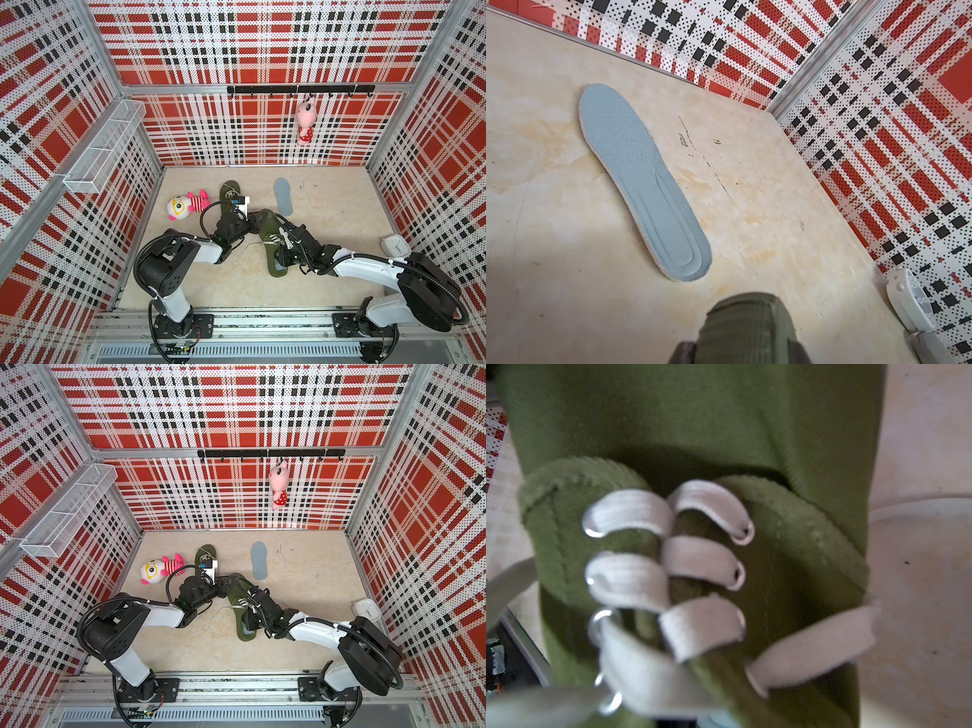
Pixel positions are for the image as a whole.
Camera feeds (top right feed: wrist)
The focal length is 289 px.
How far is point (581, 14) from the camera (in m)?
0.405
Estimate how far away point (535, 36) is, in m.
0.324
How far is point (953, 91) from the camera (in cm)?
56.1
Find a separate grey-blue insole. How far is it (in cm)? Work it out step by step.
Pixel: (642, 181)
Edge pixels: (588, 86), (699, 278)
Apparent size = √((699 - 588)² + (278 - 86)²) = 222 px
True size ≈ 23.3 cm
Depth = focal length · true size / apparent size = 289 · 23.3 / 222 = 30.3 cm
